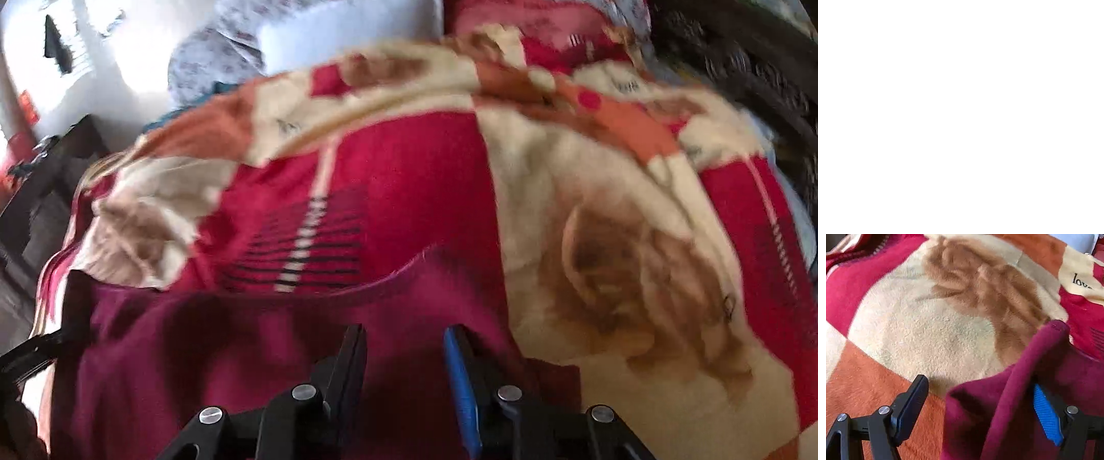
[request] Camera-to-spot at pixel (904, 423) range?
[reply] 73 millimeters
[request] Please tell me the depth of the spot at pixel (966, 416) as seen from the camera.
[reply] 103 millimeters
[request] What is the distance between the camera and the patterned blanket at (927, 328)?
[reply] 133 millimeters
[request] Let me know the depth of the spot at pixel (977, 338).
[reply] 134 millimeters
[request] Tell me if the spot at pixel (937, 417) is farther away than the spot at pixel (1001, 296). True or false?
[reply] False
